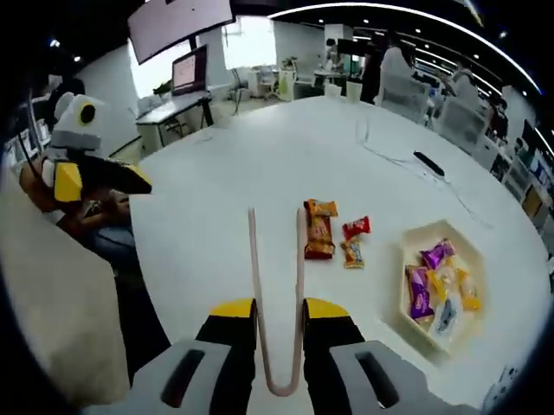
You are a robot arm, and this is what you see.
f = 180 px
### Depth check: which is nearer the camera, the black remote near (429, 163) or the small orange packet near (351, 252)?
small orange packet

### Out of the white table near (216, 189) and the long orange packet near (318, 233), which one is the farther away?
white table

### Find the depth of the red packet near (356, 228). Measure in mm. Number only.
244

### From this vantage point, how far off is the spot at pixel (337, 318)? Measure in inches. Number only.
3.2

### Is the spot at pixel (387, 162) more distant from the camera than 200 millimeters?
Yes.

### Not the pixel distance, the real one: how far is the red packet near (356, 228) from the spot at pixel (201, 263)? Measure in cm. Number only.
22.4

